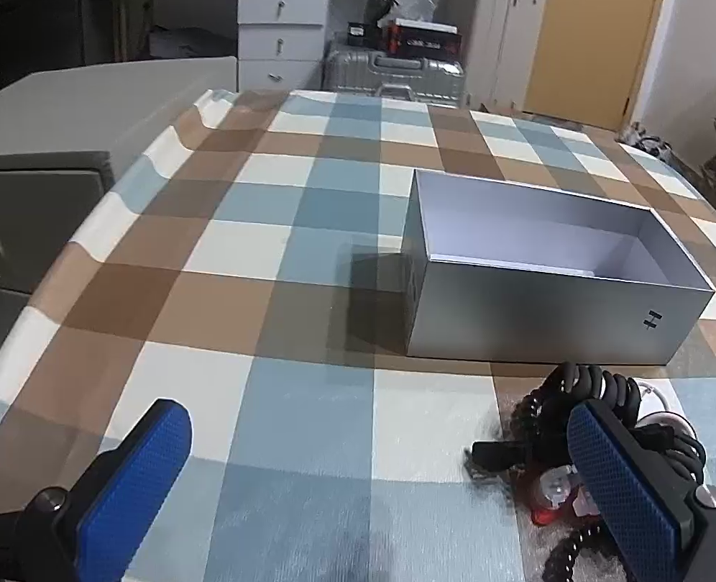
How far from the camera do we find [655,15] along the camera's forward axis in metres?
1.66

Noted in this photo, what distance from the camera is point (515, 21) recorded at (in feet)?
4.51

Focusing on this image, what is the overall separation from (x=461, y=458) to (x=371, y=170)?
0.953 feet

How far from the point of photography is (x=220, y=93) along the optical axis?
51.7cm

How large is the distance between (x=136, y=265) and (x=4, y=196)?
0.731 feet

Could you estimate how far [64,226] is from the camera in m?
0.35

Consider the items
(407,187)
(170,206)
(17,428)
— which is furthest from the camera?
(407,187)

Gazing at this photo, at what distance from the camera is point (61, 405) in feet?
0.61

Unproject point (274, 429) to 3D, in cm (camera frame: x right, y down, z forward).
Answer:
(-3.9, 6.4, 19.6)

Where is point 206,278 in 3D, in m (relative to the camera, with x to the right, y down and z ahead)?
(-0.096, -0.007, 0.270)

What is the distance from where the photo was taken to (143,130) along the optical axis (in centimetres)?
35.5

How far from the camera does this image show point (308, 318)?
0.25 m

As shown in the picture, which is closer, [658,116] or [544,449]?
[544,449]

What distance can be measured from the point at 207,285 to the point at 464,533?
0.20 metres

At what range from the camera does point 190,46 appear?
5.301 feet

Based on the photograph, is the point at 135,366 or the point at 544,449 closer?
the point at 544,449

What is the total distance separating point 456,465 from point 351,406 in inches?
2.26

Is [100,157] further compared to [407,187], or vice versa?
[407,187]

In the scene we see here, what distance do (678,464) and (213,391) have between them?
8.54 inches

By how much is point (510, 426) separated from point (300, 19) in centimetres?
165.7

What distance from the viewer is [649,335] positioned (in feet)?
0.73

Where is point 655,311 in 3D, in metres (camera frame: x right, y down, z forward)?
(0.167, 0.012, 0.210)

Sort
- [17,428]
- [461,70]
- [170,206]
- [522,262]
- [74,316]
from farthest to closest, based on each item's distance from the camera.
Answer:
[461,70] > [170,206] > [522,262] > [74,316] > [17,428]
